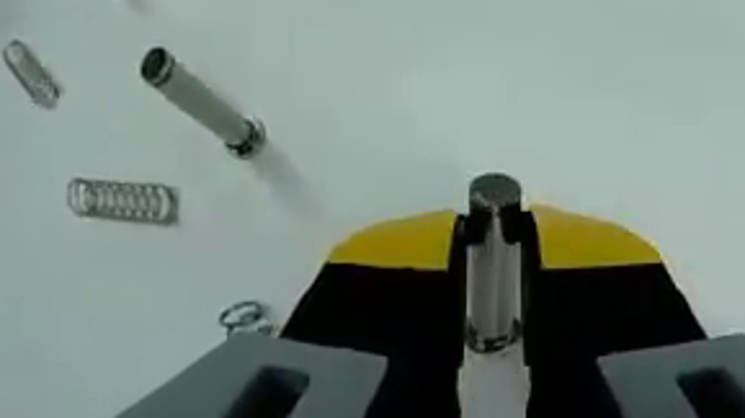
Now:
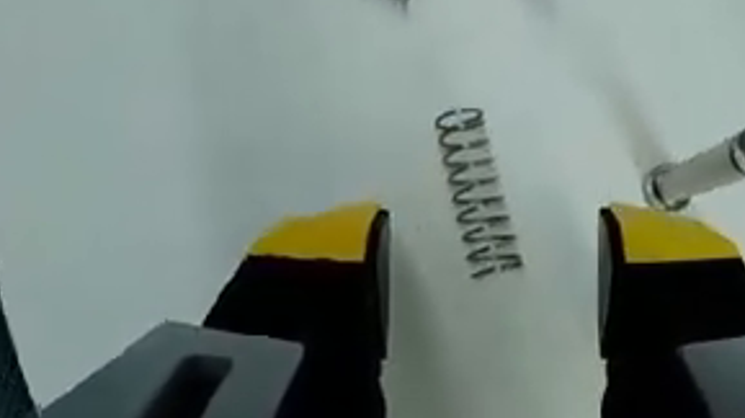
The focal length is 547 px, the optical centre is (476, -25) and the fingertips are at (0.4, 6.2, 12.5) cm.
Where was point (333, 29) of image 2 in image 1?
[135, 262]
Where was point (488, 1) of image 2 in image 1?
[238, 188]
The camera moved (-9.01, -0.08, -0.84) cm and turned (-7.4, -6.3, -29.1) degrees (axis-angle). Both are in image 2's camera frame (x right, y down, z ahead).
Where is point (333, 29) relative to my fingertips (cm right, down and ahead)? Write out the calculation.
In image 1: (135, 262)
Lens distortion: too large to triangulate
Estimated depth ≈ 18.1 cm
Right of the camera = (x - centre x) × depth / focal length = (333 - 476) × 18.1 / 547 = -4.7 cm
Down from the camera = (y - centre y) × depth / focal length = (29 - (-25)) × 18.1 / 547 = 1.8 cm
From the fingertips = (right, down, depth) - fingertips = (-4.7, 1.8, 18.1) - (0.4, 6.2, 12.5) = (-5.1, -4.4, 5.6) cm
Between the fingers? no
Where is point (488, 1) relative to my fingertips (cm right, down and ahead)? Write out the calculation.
In image 1: (238, 188)
Lens distortion: too large to triangulate
Estimated depth ≈ 19.1 cm
Right of the camera = (x - centre x) × depth / focal length = (488 - 476) × 19.1 / 547 = 0.4 cm
Down from the camera = (y - centre y) × depth / focal length = (1 - (-25)) × 19.1 / 547 = 0.9 cm
From the fingertips = (right, down, depth) - fingertips = (0.4, 0.9, 19.1) - (0.4, 6.2, 12.5) = (0.0, -5.3, 6.6) cm
Between the fingers? no
